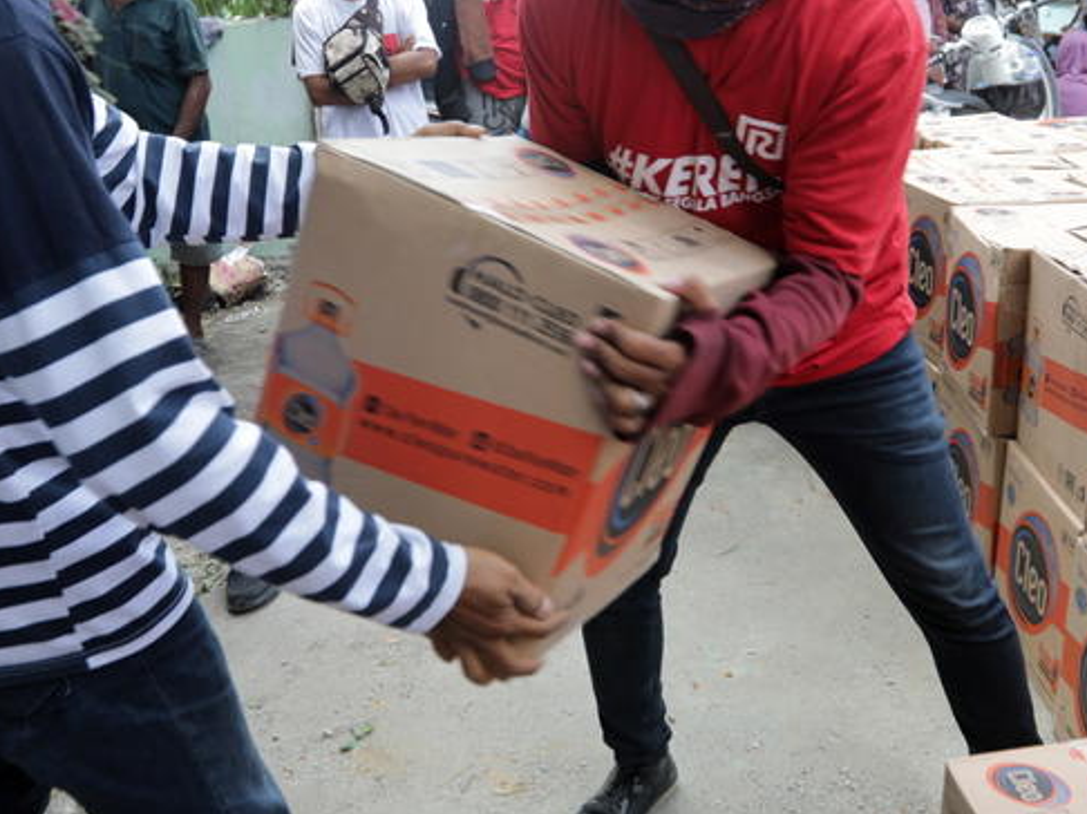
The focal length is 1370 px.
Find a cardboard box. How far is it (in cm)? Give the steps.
Position in the image: (493, 345)
Edges: (341, 144), (640, 573)
Apparent size = √((640 - 341)² + (573 - 144)²) = 523 px
True size ≈ 51.1 cm
Depth = focal length · true size / apparent size = 1370 · 51.1 / 523 = 133.9 cm
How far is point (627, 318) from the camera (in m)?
1.237
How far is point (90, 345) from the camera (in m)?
1.091
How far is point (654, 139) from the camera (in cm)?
170.8
